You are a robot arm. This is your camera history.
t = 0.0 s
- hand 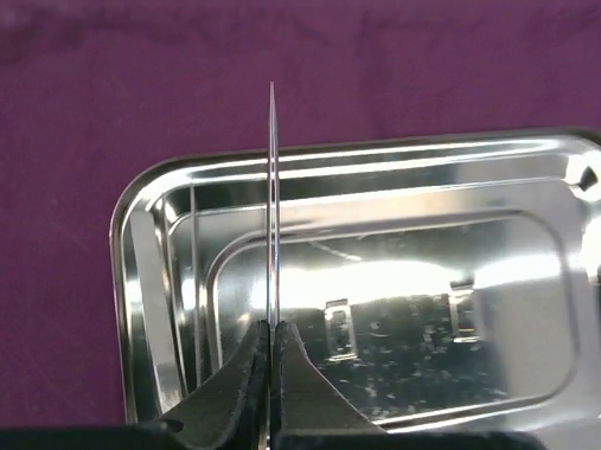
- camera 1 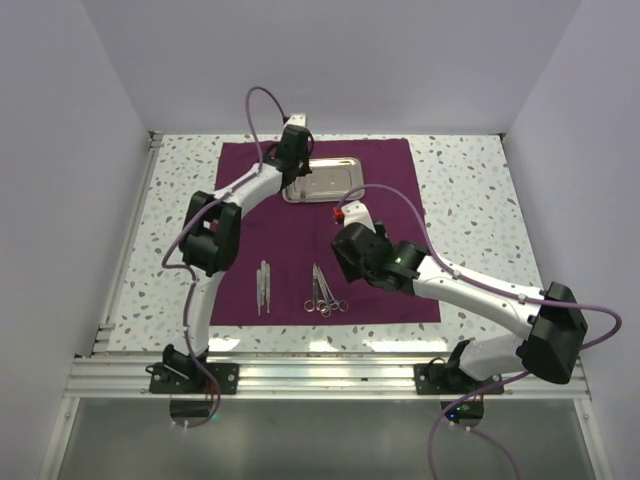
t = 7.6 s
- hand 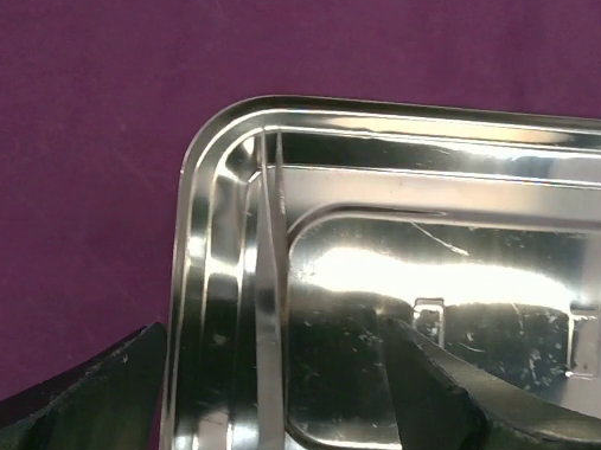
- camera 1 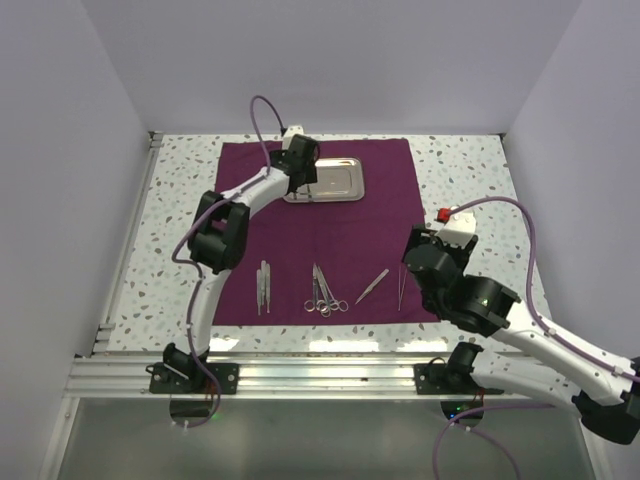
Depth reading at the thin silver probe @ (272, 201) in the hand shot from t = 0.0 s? 207 mm
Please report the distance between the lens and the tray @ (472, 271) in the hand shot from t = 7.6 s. 169 mm
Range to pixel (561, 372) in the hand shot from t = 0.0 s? 211 mm
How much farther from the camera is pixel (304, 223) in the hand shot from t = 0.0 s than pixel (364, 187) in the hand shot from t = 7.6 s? 36 mm
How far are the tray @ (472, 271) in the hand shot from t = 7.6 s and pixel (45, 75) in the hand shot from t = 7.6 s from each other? 175 mm
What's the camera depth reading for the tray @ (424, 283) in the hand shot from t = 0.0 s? 210 mm
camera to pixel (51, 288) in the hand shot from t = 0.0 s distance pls 193 mm
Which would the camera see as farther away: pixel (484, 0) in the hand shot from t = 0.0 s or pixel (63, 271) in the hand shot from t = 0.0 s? Pixel (484, 0) in the hand shot from t = 0.0 s
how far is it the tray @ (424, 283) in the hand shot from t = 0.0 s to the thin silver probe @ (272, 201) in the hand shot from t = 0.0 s 79 mm
